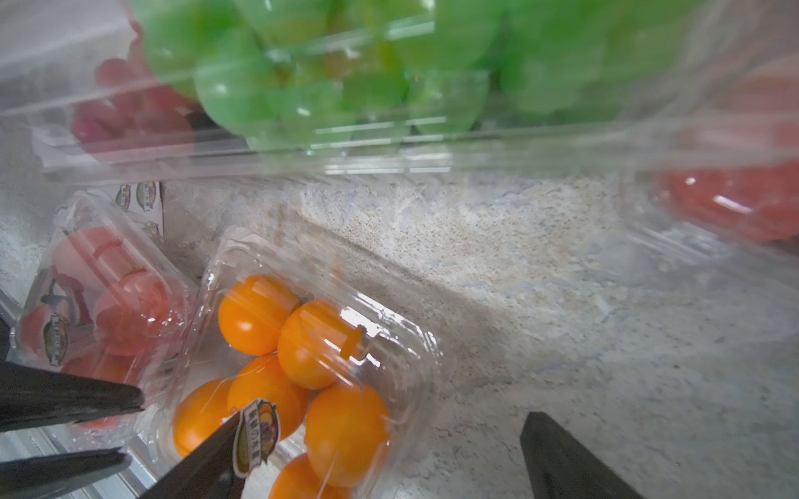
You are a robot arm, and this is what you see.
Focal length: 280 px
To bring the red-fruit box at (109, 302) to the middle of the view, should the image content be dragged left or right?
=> Right.
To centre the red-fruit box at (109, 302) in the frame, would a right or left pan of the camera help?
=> Left.
